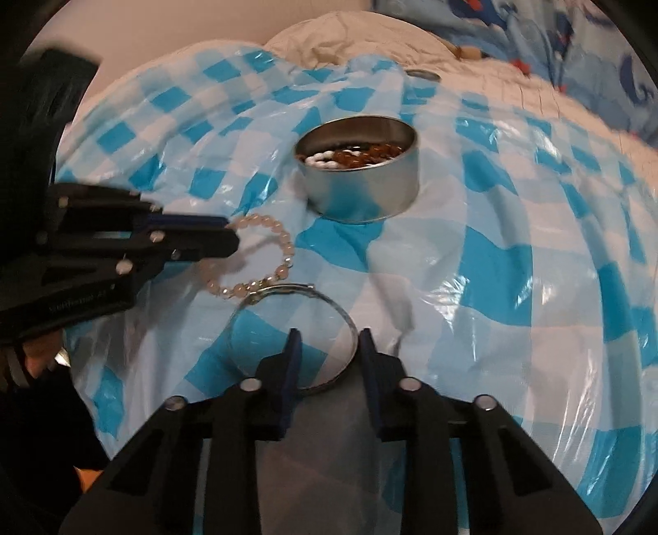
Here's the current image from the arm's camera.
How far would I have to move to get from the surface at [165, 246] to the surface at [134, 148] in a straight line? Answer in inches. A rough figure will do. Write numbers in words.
Eleven inches.
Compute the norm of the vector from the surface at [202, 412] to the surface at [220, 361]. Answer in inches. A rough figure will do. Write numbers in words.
Two inches.
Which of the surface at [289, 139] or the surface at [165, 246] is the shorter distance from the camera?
The surface at [165, 246].
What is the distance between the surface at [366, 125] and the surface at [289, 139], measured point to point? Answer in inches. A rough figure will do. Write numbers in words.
Three inches.
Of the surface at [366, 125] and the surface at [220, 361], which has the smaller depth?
The surface at [220, 361].
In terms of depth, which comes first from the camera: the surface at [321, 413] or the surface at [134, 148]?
The surface at [321, 413].
